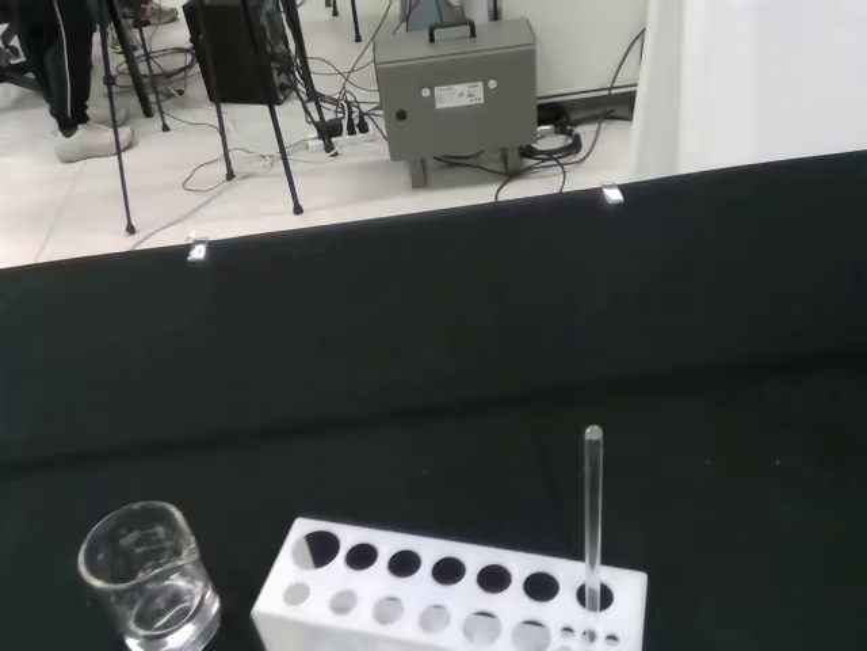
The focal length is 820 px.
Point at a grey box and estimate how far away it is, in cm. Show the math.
Position in the image: (455, 94)
Edge pixels: (381, 100), (535, 80)
Size in the image = √((535 − 381)² + (100 − 80)²) = 155 px
Actual size ≈ 43.3 cm
Depth = focal length × actual size ÷ size in the image = 820 × 43.3 ÷ 155 = 229.1 cm
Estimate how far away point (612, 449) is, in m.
0.68
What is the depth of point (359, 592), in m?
0.50
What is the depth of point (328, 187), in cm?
257.6
